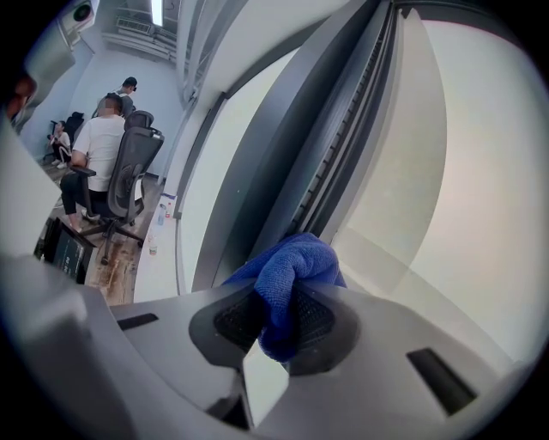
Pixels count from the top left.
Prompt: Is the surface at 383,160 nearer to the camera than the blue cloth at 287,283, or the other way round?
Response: The blue cloth at 287,283.

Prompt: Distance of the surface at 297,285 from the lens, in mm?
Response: Around 85 millimeters.

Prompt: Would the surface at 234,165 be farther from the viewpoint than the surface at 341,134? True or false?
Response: True.

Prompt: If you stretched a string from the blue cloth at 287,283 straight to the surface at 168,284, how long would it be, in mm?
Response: Around 1130 millimeters.

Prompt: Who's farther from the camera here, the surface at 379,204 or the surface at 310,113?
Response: The surface at 379,204.

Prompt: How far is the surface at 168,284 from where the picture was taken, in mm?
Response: Around 726 millimeters.

